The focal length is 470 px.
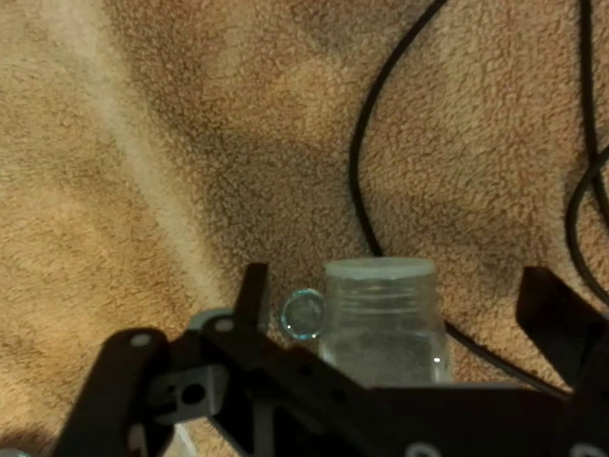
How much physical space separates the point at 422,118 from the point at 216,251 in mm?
99

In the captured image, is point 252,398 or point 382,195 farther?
point 382,195

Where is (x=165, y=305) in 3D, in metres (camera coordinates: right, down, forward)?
(-0.059, 0.033, 0.197)

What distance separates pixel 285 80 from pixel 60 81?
0.098 m

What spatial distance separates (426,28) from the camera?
18.5cm

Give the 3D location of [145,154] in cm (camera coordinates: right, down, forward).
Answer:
(-6.7, -3.1, 19.7)

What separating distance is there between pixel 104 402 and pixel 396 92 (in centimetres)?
15.1

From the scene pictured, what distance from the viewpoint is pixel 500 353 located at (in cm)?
18.3

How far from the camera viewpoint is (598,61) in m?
0.181

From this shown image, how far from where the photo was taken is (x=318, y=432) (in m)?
0.079

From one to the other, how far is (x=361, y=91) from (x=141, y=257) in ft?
0.376

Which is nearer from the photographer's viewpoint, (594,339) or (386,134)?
(594,339)

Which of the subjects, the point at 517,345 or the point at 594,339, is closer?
the point at 594,339

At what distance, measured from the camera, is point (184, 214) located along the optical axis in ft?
0.640

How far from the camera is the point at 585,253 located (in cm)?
18.2

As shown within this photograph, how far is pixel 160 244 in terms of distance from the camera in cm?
19.7

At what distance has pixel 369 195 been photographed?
188 millimetres
